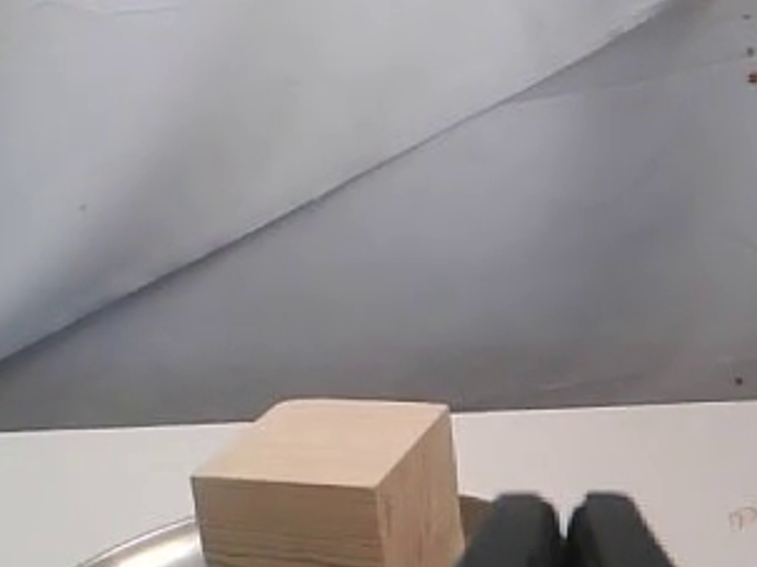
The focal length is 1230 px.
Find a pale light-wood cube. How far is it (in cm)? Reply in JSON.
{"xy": [328, 513], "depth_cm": 48.2}
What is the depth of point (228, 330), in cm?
101.4
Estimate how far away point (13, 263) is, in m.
0.986
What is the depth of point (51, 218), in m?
0.967
